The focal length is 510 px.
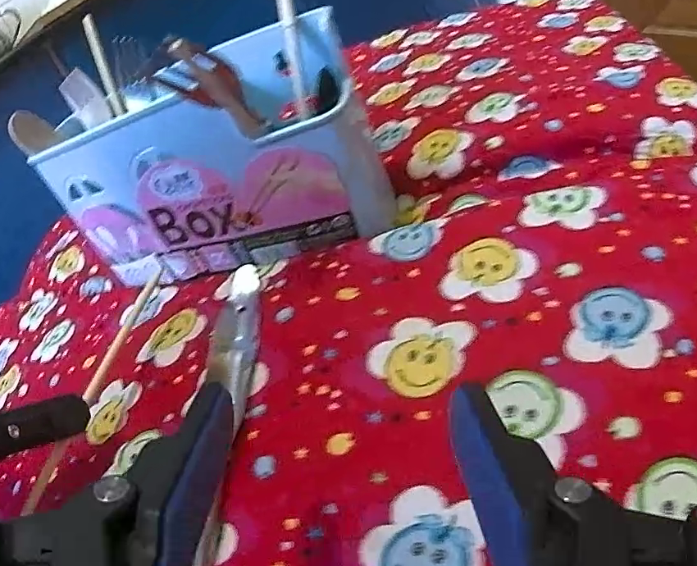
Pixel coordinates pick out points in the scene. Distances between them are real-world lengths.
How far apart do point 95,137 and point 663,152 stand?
30.9 cm

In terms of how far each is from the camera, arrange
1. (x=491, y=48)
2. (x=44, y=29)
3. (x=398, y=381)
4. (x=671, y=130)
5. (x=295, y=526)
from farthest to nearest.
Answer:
(x=44, y=29) → (x=491, y=48) → (x=671, y=130) → (x=398, y=381) → (x=295, y=526)

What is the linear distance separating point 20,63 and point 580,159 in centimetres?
74.1

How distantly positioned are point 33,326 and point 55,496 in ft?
0.59

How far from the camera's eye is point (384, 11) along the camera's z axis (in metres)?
1.06

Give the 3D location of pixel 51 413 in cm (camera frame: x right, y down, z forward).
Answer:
(-12.5, 5.6, 18.1)

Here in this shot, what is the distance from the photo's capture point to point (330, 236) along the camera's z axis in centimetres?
26.4

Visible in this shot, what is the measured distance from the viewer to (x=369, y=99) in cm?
38.0

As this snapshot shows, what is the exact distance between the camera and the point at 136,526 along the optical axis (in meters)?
0.07

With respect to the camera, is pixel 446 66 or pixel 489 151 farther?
pixel 446 66

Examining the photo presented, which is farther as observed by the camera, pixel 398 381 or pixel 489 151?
pixel 489 151

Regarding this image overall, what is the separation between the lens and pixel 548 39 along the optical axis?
1.159ft

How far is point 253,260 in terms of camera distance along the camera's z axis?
0.912ft

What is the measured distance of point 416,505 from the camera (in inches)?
5.63

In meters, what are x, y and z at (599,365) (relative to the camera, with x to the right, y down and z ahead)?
(0.084, 0.028, 0.152)

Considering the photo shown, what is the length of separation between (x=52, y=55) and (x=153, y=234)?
1.882 ft

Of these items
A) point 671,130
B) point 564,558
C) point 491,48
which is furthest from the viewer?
point 491,48

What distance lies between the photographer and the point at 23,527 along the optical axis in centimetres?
6.8

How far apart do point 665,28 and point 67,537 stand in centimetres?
152.5

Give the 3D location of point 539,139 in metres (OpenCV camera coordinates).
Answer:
(0.109, -0.081, 0.264)

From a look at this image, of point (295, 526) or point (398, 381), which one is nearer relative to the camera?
point (295, 526)

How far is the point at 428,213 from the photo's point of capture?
0.922ft

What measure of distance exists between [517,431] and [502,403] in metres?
0.01
